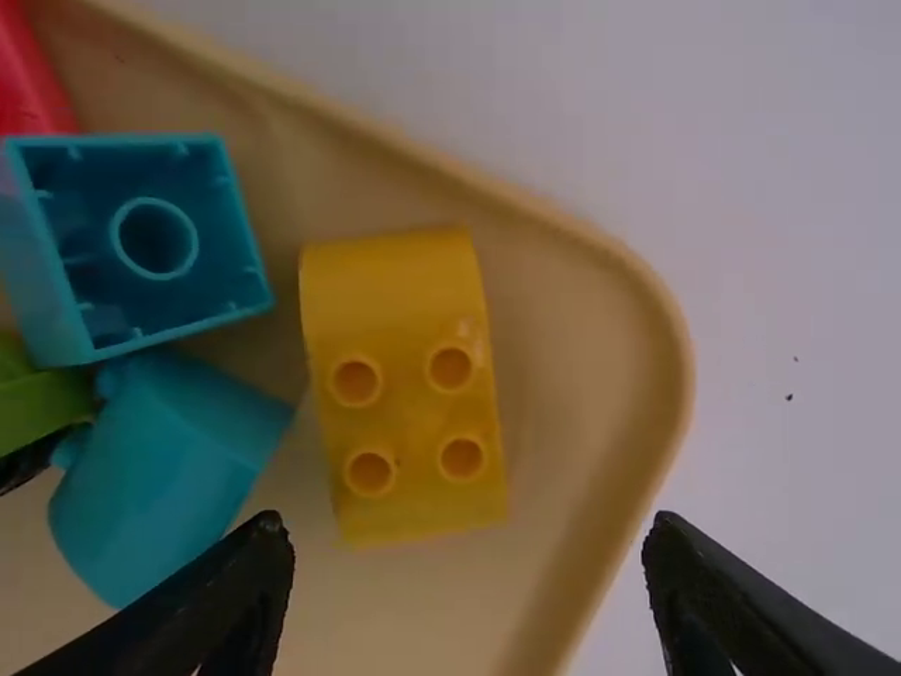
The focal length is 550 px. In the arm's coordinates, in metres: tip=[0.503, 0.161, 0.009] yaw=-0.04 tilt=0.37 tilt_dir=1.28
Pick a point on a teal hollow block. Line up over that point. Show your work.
Teal hollow block: pixel (156, 247)
Spot straight below the gripper: (461, 526)
Gap right in the image ≈ -0.052 m
Gap up in the image ≈ 0.051 m
Image right, in the arm's axes = (cos(yaw), sin(yaw)) = (cos(-0.04), sin(-0.04)) = (0.999, -0.040)
Image up, in the arm's axes = (-sin(yaw), cos(yaw)) = (0.040, 0.999)
Move = gap right × image right + gap up × image up = -0.052 × (0.999, -0.040) + 0.051 × (0.040, 0.999) = (-0.050, 0.053) m
Target = tip + move = (0.503, 0.161) + (-0.050, 0.053) = (0.453, 0.214) m
Distance to move = √((-0.050)² + 0.053²) = 0.073 m
Lined up to begin with (within 0.02 m)? 0.073 ≥ 0.02, so no
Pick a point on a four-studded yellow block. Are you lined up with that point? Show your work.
Four-studded yellow block: pixel (416, 396)
Spot straight below the gripper: (461, 526)
Gap right in the image ≈ -0.008 m
Gap up in the image ≈ 0.025 m
Image right, in the arm's axes = (cos(yaw), sin(yaw)) = (cos(-0.04), sin(-0.04)) = (0.999, -0.040)
Image up, in the arm's axes = (-sin(yaw), cos(yaw)) = (0.040, 0.999)
Move = gap right × image right + gap up × image up = -0.008 × (0.999, -0.040) + 0.025 × (0.040, 0.999) = (-0.007, 0.025) m
Target = tip + move = (0.503, 0.161) + (-0.007, 0.025) = (0.496, 0.186) m
Distance to move = √((-0.007)² + 0.025²) = 0.026 m
Lined up (within 0.02 m)? 0.026 ≥ 0.02, so no
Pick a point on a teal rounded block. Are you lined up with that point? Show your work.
Teal rounded block: pixel (171, 466)
Spot straight below the gripper: (461, 526)
Gap right in the image ≈ -0.049 m
Gap up in the image ≈ 0.015 m
Image right, in the arm's axes = (cos(yaw), sin(yaw)) = (cos(-0.04), sin(-0.04)) = (0.999, -0.040)
Image up, in the arm's axes = (-sin(yaw), cos(yaw)) = (0.040, 0.999)
Move = gap right × image right + gap up × image up = -0.049 × (0.999, -0.040) + 0.015 × (0.040, 0.999) = (-0.048, 0.017) m
Target = tip + move = (0.503, 0.161) + (-0.048, 0.017) = (0.455, 0.178) m
Distance to move = √((-0.048)² + 0.017²) = 0.051 m
Lined up (within 0.02 m)? 0.051 ≥ 0.02, so no
